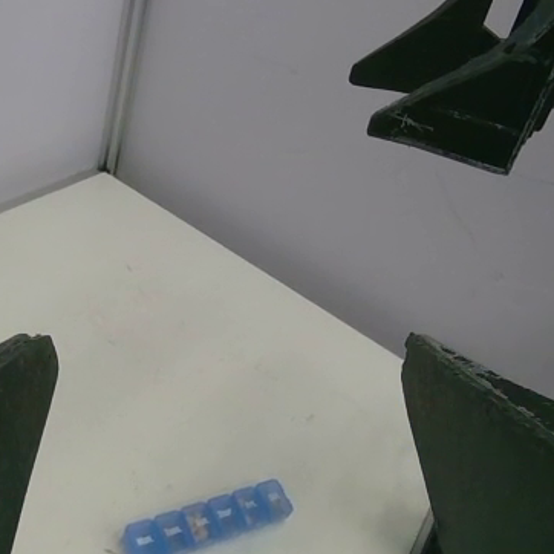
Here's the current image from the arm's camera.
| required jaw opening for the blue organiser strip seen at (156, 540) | 0.037 meters |
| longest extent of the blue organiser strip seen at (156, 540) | 0.171 meters |
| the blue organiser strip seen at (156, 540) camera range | 0.546 meters |
